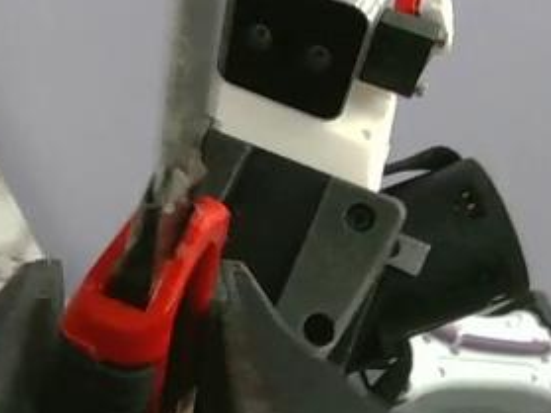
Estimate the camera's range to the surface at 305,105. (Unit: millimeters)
233 mm
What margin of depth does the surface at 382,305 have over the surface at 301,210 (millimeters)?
81 mm
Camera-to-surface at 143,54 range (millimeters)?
759 mm
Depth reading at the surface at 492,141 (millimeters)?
751 mm
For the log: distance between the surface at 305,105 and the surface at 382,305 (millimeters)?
91 mm
